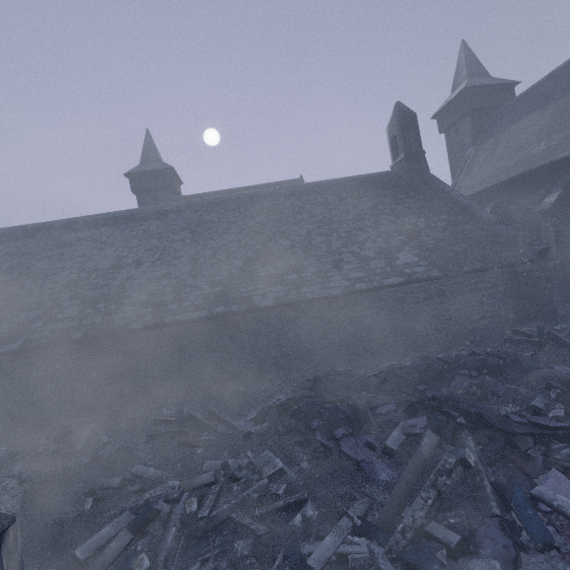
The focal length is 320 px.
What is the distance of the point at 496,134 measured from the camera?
21774mm

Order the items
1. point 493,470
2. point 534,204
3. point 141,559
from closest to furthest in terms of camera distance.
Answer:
1. point 141,559
2. point 493,470
3. point 534,204

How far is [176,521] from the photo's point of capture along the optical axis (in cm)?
481

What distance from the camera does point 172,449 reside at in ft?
25.5

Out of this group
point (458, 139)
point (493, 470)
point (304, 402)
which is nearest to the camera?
point (493, 470)

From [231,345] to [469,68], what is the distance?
93.2 ft

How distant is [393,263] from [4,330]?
1520 cm

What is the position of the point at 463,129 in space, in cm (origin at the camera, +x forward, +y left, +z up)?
(2464, -1391, 1219)

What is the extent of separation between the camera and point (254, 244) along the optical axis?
1453 cm

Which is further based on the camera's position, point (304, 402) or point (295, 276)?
point (295, 276)

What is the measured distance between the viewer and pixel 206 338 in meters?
11.7

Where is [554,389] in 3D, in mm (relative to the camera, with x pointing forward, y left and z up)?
(6873, -5676, -2184)

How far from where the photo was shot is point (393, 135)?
19130mm

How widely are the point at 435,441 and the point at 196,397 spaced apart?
28.2 feet

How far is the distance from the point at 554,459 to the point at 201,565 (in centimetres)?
568

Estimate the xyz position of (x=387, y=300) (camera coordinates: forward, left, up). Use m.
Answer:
(12.44, -3.96, -0.58)

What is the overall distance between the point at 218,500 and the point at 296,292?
25.4 feet

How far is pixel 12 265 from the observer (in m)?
14.7

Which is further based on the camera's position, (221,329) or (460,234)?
(460,234)

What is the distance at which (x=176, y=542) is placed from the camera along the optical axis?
4.57 m

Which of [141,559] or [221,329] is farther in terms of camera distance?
[221,329]

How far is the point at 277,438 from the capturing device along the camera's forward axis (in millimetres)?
7210

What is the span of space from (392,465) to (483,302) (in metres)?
9.90
